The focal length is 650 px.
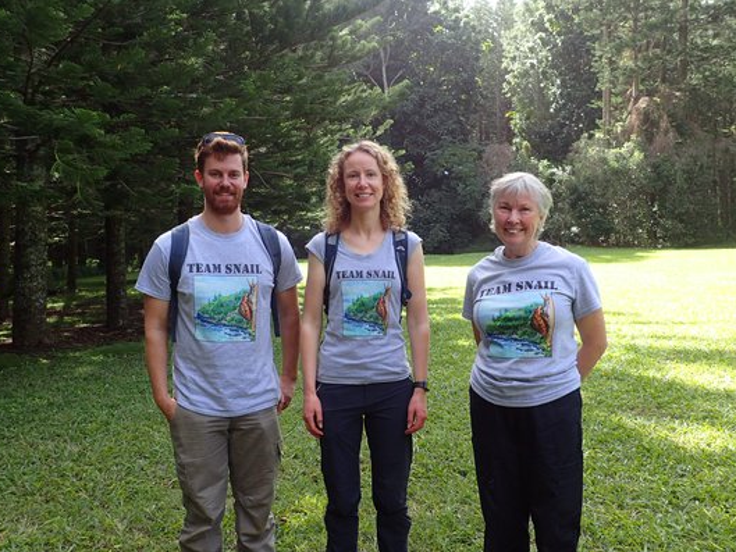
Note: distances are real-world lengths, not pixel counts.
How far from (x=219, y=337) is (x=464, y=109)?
1377 inches

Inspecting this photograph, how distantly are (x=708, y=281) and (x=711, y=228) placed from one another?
15241 millimetres

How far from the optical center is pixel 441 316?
10.9 metres

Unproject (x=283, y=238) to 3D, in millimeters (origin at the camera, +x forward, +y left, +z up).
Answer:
(2540, 331, 147)

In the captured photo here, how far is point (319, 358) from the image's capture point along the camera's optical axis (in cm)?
243

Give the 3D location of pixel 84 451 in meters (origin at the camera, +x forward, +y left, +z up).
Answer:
(4.53, 1.99, -1.23)

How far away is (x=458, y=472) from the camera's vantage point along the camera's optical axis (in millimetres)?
4080

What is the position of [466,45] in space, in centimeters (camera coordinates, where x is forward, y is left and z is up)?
(3479, -524, 1227)

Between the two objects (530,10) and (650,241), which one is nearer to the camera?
(650,241)

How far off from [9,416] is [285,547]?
3519 millimetres

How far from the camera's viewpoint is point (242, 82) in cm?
732

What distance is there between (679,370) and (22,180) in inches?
268

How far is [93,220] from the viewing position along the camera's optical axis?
39.9 ft

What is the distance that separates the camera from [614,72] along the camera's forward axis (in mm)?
28841

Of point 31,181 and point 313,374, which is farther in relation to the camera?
point 31,181

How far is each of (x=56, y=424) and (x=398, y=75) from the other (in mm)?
31761

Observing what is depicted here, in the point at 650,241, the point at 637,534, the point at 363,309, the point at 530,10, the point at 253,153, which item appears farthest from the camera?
the point at 530,10

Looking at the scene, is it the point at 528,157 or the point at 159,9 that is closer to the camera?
the point at 159,9

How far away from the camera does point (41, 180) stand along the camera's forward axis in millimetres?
6291

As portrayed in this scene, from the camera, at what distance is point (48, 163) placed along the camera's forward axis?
7.70m

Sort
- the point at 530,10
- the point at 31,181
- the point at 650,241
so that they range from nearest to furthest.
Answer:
the point at 31,181 → the point at 650,241 → the point at 530,10

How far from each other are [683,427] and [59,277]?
789 inches

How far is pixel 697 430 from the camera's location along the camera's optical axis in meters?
4.72
